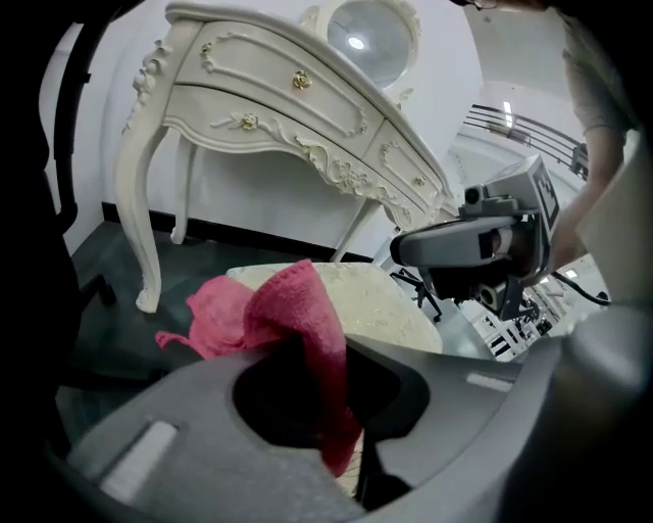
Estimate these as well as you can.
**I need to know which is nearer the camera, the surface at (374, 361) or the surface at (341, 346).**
Of the two, the surface at (374, 361) and the surface at (341, 346), the one nearest the camera is the surface at (374, 361).

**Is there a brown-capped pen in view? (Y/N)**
N

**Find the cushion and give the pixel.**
(384, 305)

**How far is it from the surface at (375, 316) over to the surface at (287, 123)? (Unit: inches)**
From the surface at (375, 316) to the surface at (287, 123) it is 13.9 inches.

